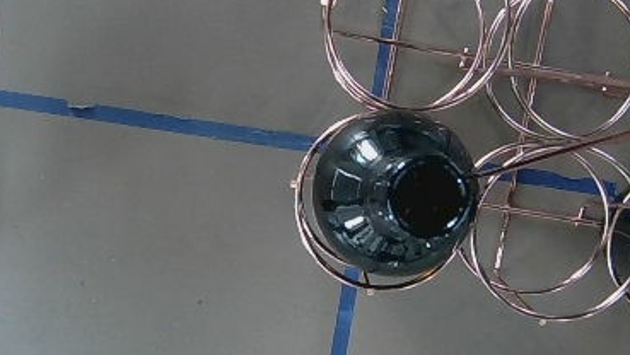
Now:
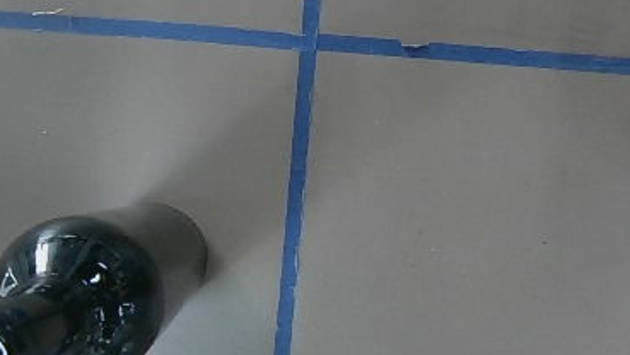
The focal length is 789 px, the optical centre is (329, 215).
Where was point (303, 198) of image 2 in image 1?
out of view
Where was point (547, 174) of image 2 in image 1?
[204, 238]
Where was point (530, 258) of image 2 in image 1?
[185, 315]
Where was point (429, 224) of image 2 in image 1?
[90, 277]
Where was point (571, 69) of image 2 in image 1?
[230, 139]
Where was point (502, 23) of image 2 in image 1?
[165, 91]
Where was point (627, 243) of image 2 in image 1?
[278, 307]
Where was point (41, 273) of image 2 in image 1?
out of view
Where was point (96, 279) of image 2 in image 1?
out of view
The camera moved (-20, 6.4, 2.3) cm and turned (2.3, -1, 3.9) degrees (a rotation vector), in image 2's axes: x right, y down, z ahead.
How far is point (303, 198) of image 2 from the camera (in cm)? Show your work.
Match in image 1: out of view, so can't triangulate
Depth by eye ≈ 47.8 cm
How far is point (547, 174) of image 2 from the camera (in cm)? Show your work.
Match in image 1: (204, 238)
Lens distortion: small
Without the rotation = (204, 238) rotated by (-2.3, 1, -3.9) degrees = (221, 278)
Shift in x = 221 - 547 = -326 px
Pixels from centre = 221 - 329 = -108 px
Depth = (focal length * move right - pixels from centre * move ahead) / shift = (789 * (-20) - (-108) * 2.3) / (-326) = (-15780 - (-248.4)) / (-326) = -15531.6 / (-326) = 47.6 cm
